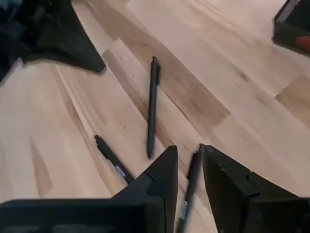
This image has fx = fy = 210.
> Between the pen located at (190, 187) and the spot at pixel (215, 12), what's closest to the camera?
The pen located at (190, 187).
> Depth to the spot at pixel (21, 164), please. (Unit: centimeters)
38.1 centimeters.
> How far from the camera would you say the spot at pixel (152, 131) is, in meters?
0.269 meters.
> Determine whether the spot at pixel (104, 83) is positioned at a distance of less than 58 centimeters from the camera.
Yes.
